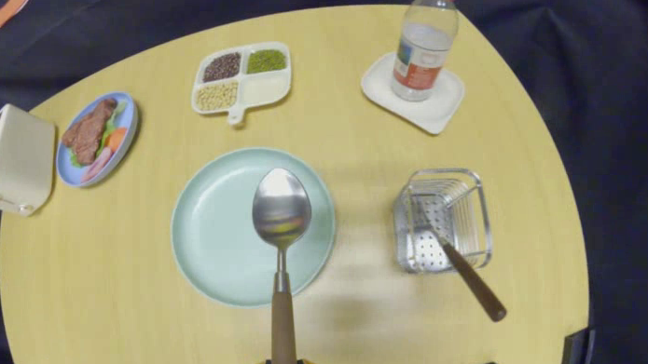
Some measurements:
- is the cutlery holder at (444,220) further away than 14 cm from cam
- Yes.
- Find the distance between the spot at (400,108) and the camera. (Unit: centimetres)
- 40.3 cm.
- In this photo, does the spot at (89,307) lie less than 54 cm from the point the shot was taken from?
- Yes.
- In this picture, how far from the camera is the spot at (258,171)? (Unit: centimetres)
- 37.4 cm.
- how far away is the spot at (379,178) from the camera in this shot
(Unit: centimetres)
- 36.7 cm.
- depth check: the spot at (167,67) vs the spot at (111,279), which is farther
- The spot at (167,67).
